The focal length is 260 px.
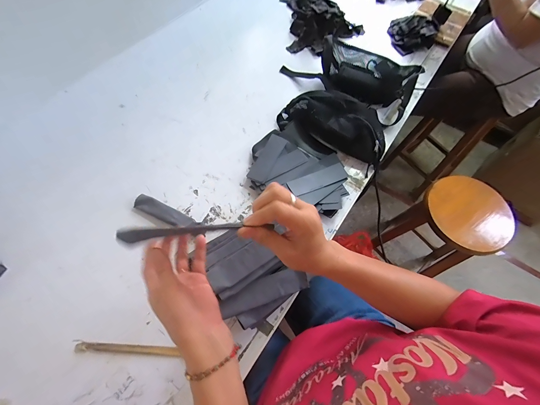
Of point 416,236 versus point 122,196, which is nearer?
point 122,196

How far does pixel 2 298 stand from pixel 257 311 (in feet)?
1.642

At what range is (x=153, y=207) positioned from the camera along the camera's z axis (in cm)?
57.8

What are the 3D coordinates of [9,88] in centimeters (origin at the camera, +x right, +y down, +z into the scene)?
(-70.4, -30.7, 69.5)

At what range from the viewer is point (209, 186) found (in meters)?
0.626

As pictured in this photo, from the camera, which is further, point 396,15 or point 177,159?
point 396,15

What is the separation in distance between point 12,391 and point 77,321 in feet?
0.416

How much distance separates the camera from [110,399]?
0.427 metres

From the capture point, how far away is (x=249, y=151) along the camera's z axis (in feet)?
2.207

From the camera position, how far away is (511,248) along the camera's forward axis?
137.9 cm

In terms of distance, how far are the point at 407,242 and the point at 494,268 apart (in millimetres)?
608

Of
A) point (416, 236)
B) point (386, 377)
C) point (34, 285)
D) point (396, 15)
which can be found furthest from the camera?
point (416, 236)

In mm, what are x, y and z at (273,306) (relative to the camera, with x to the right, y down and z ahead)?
(6, 190, 471)

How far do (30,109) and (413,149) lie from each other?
192.2cm

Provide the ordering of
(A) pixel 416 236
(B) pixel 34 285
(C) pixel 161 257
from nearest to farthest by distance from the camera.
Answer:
1. (C) pixel 161 257
2. (B) pixel 34 285
3. (A) pixel 416 236

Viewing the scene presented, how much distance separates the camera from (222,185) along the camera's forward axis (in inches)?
24.68

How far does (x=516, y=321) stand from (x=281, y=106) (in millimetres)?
657

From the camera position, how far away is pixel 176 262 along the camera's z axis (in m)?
0.372

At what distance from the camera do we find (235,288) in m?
0.447

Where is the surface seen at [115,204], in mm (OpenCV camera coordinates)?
(-360, 4, 602)

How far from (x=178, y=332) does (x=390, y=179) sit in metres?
1.690

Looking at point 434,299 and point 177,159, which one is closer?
point 434,299

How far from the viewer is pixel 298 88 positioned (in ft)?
2.568
